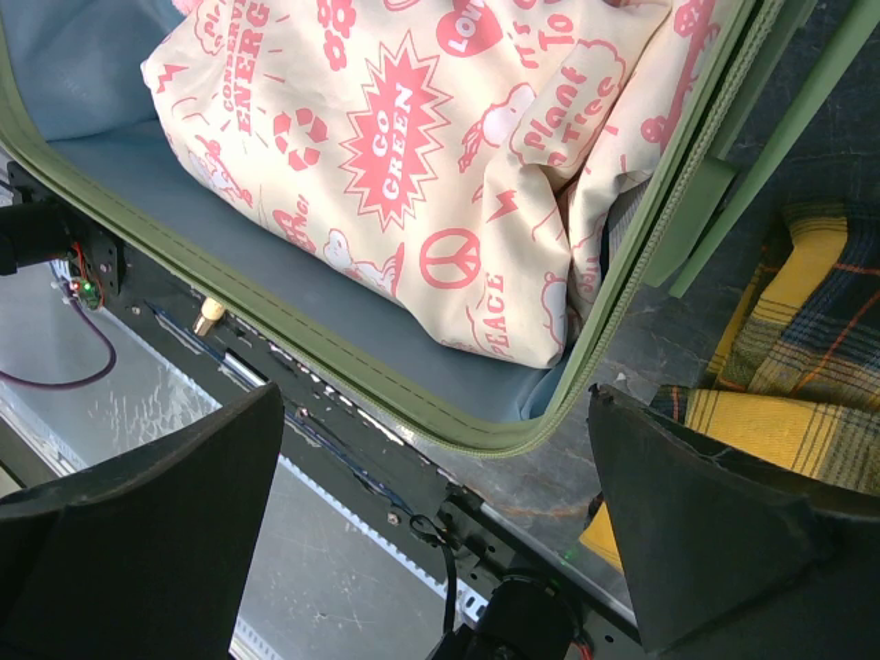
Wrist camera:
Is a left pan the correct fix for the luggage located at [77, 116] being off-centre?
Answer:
yes
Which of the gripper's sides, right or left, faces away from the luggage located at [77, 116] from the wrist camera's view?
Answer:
right
